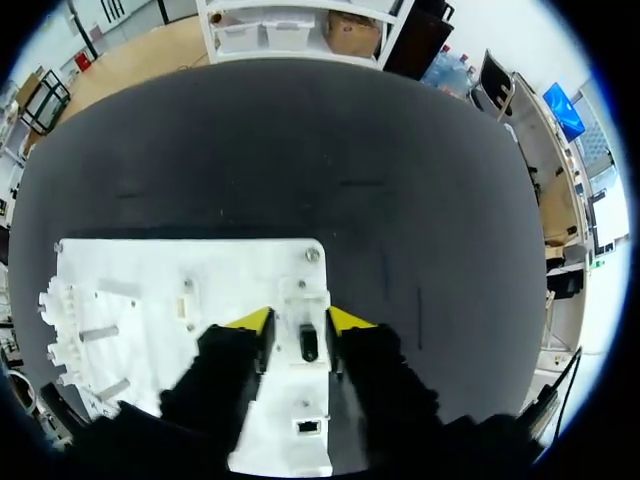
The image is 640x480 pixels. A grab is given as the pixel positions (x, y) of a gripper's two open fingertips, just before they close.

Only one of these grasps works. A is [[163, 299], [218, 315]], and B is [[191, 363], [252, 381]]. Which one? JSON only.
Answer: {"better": "A", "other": "misses"}

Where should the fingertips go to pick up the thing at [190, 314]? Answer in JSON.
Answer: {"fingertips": [[170, 305], [209, 310]]}

